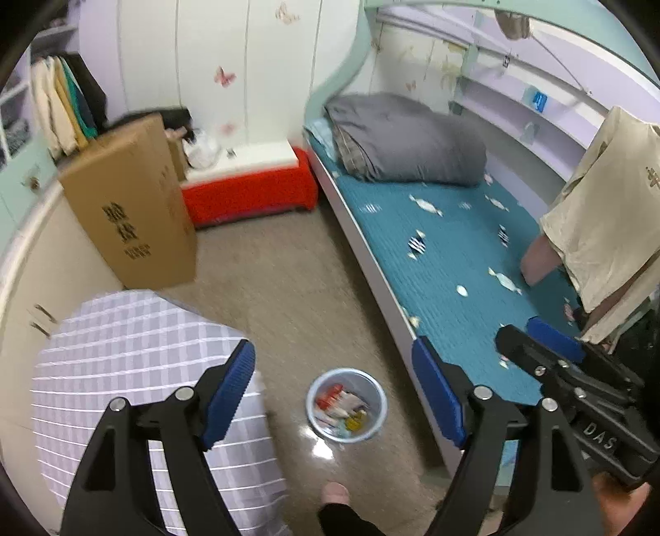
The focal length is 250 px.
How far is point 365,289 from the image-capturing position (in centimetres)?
129.9

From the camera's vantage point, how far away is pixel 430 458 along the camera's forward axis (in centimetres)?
79.9

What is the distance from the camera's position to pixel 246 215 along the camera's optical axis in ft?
4.73

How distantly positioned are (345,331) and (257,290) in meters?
0.49

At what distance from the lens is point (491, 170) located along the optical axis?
4.765 feet

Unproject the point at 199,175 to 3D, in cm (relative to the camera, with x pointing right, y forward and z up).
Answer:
(-72.5, 117.0, 54.5)

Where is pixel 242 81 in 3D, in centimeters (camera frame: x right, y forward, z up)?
(-51.3, 106.9, 111.5)

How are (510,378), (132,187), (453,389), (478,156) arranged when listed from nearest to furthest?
(453,389)
(510,378)
(132,187)
(478,156)

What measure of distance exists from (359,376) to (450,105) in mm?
2014

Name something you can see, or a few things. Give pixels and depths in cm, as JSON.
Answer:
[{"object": "small pale blue bin", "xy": [346, 404], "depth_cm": 83.8}, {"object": "folded grey quilt", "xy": [408, 140], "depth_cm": 103.7}, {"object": "red bench", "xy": [252, 194], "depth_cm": 133.7}, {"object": "checked cloth", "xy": [136, 363], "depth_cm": 31.1}, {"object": "tall cardboard box", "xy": [132, 206], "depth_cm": 76.7}, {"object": "bed", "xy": [453, 256], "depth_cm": 90.8}]

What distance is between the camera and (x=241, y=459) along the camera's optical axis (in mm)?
257

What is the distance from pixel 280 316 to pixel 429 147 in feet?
3.57

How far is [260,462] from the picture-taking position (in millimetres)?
260

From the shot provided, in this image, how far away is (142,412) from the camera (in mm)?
60

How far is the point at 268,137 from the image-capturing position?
1.43 meters

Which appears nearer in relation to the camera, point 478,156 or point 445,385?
point 445,385

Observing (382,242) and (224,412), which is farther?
(382,242)

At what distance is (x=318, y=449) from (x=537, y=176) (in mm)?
1872
